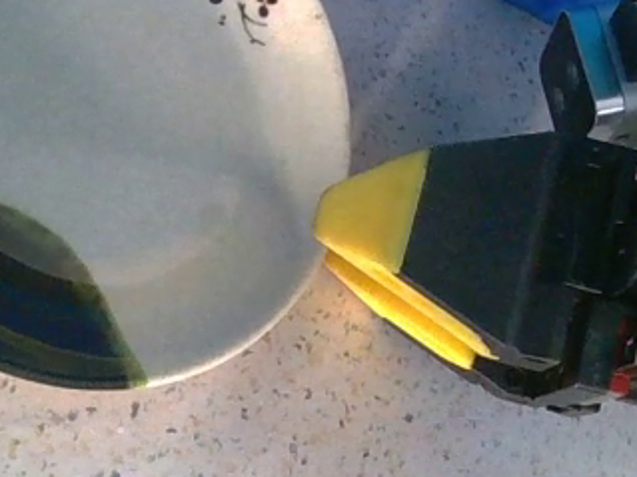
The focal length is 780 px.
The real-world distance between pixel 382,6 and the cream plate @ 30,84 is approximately 0.135 m.
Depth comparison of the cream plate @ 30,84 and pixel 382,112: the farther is pixel 382,112.
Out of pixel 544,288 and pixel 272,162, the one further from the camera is pixel 272,162.
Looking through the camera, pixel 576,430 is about 0.335 m away.
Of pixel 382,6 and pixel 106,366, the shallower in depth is pixel 106,366.
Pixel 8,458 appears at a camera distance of 0.195 m.
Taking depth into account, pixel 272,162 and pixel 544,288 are 0.097 m apart.
